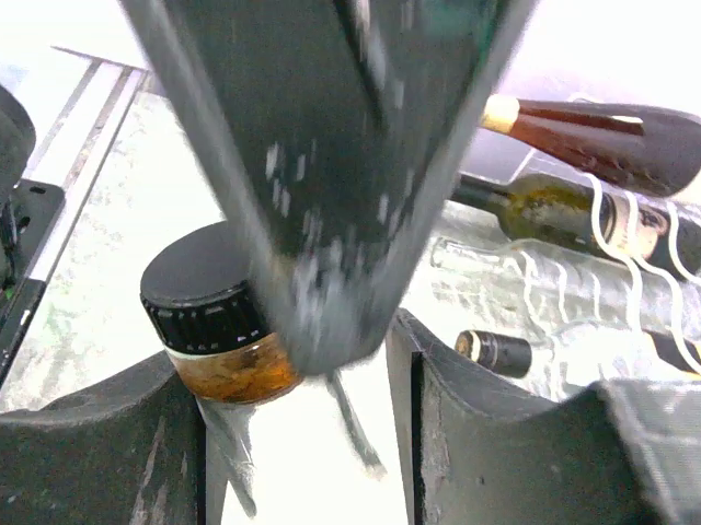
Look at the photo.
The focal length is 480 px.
In camera coordinates, the spot at (473, 366) has a depth of 96 millimeters.
In camera coordinates, the spot at (353, 394) has a depth of 337 millimeters.
In camera coordinates, the spot at (336, 181) has a depth of 62 millimeters.
In camera coordinates, the spot at (346, 185) has a depth of 62 millimeters.
In camera coordinates, the spot at (376, 159) has a depth of 62 millimeters.
